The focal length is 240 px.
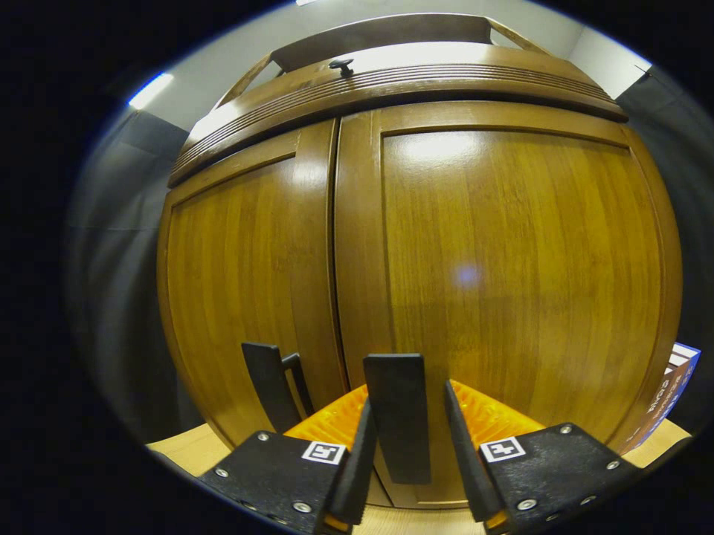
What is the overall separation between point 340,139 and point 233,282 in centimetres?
16.3

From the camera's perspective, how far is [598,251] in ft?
0.302

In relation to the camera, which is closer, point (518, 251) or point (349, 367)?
point (518, 251)

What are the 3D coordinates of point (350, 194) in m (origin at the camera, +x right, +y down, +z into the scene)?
(-0.006, -0.056, 0.155)

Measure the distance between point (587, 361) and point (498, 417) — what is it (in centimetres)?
9.5

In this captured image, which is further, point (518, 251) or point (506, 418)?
point (518, 251)

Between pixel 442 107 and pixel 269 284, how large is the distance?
20.7 cm

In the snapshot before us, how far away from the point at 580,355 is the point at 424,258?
5.31 inches

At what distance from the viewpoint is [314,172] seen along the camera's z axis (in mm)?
167

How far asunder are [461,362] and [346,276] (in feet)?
0.316

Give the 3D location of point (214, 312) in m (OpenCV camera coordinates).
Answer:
(-0.148, 0.049, 0.206)

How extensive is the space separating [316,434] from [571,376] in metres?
0.164

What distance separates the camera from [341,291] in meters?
0.155

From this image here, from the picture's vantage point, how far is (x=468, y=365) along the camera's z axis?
0.124 m

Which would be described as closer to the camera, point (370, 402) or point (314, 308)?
point (370, 402)

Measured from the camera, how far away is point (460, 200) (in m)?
0.129

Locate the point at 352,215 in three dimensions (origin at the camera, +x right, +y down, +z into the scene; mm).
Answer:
(-3, -38, 153)

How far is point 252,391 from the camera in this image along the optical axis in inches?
7.57

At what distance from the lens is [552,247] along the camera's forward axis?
0.106m

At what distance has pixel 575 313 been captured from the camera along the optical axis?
0.322 feet

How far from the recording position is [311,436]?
7.8 cm
